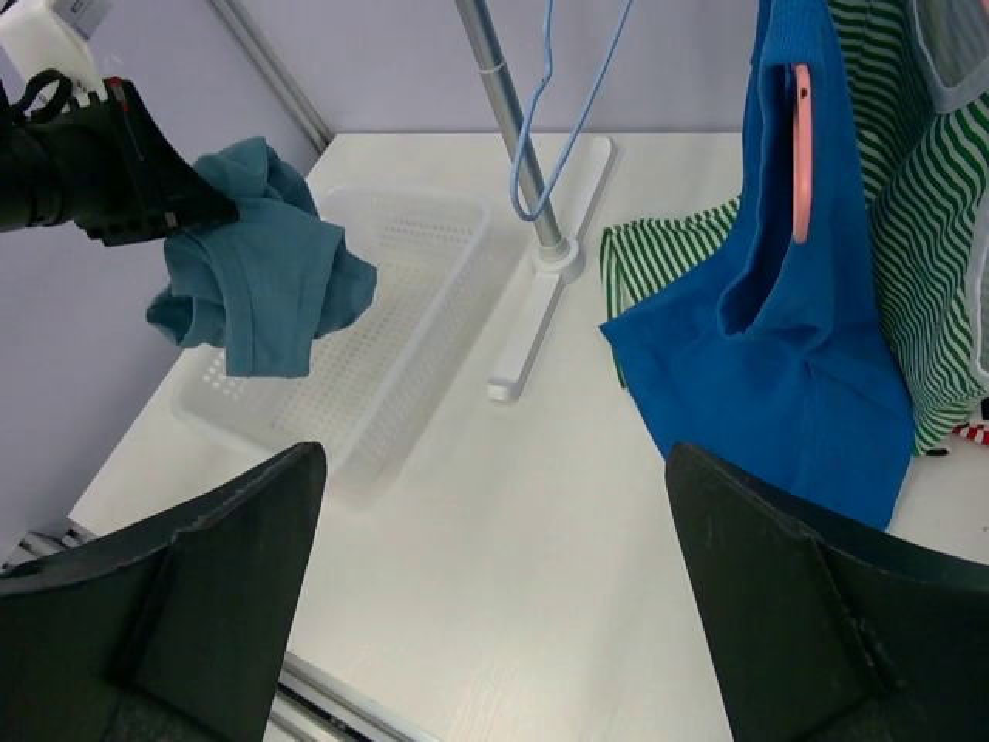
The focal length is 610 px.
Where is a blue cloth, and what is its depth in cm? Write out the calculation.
Pixel: (269, 282)
Edges: (180, 346), (313, 200)
Span in the image = sqrt((313 - 180)^2 + (346 - 200)^2) = 197 px
Physical span ≈ 16.6 cm
Distance from the camera = focal length * physical span / span in the image = 610 * 16.6 / 197 = 51.4 cm
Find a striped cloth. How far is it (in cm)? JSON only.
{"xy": [921, 146], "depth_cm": 32.4}
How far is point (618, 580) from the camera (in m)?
0.497
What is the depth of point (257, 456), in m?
0.567
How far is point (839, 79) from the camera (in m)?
0.257
